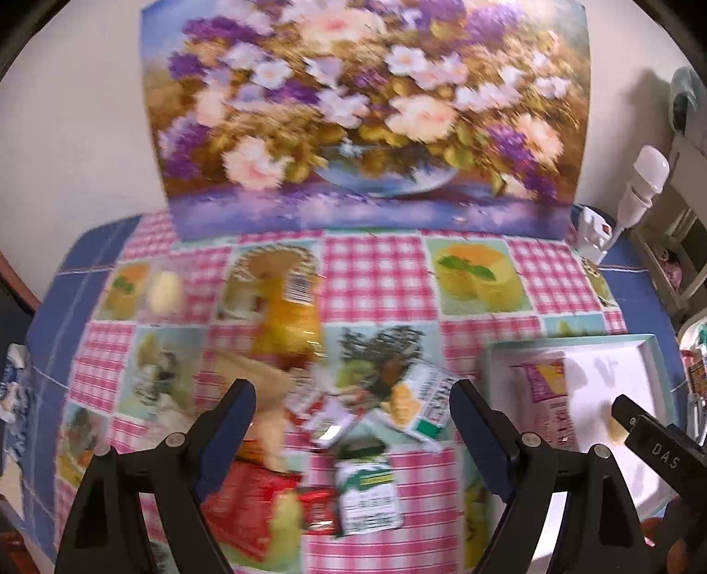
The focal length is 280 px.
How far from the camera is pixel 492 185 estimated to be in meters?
0.308

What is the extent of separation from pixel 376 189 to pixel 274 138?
0.138 meters

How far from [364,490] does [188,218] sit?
1.309 ft

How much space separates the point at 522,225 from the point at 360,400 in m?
0.316

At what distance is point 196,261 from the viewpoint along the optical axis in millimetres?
344

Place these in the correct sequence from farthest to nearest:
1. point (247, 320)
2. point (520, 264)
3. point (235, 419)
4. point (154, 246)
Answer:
point (154, 246) → point (520, 264) → point (247, 320) → point (235, 419)

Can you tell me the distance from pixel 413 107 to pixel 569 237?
318 millimetres

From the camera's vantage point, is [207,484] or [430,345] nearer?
[207,484]

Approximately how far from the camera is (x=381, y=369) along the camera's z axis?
245 millimetres

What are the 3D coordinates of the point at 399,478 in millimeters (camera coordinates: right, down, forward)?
(37, 153, 185)

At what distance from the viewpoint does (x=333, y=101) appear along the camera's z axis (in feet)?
0.860

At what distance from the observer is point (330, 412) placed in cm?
20.1

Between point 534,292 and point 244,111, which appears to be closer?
point 244,111

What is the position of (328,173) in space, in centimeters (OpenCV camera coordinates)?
(-3.0, -13.7, 31.5)

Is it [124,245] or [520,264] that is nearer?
[520,264]

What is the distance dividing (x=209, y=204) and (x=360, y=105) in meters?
0.234

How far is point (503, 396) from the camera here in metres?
0.214

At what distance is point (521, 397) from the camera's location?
198 millimetres

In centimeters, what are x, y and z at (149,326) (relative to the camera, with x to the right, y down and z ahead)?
(-25.6, 4.5, 28.2)

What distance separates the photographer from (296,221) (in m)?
0.355

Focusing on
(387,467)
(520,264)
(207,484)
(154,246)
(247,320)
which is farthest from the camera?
(154,246)

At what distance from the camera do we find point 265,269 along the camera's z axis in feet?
1.068

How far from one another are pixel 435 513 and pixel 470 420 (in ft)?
0.509
